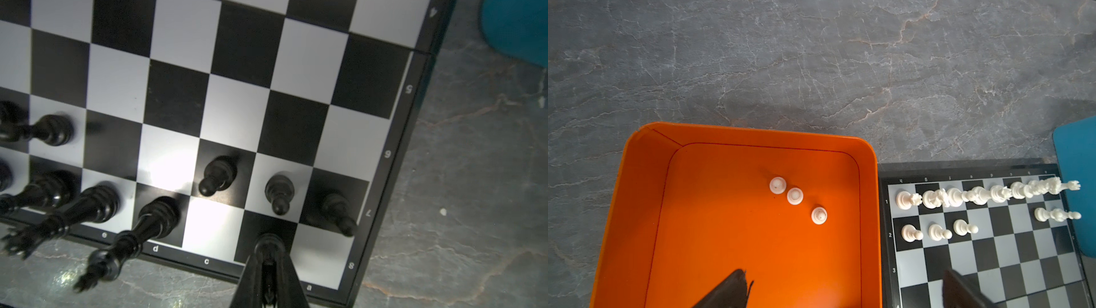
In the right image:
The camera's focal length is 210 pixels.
1. how far is the orange tray at (645, 196) away from the gripper tips
16.9 cm.
